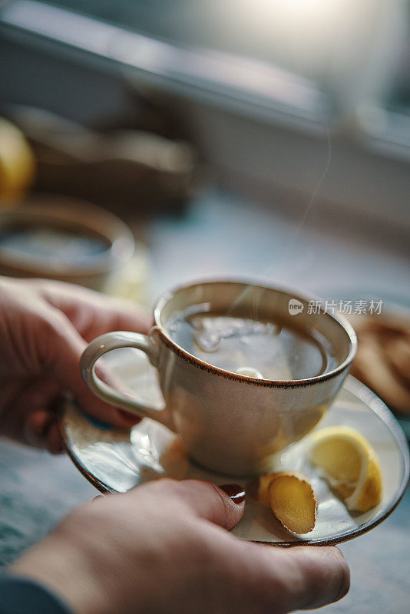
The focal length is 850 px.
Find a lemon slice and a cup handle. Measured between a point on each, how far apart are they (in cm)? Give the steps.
Lemon slice: at (348, 466), depth ≈ 39.5 cm
Cup handle: at (109, 391), depth ≈ 39.1 cm
Gap across the image ≈ 11.6 cm
Depth gap = 39.5 - 39.1 = 0.4 cm
Total distance = √(gap across the image² + depth gap²) = √(11.6² + 0.4²) = 11.6 cm
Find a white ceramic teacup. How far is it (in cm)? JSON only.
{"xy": [223, 395], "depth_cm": 36.0}
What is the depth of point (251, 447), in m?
0.376
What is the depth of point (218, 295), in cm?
43.1
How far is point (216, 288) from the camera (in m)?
0.429
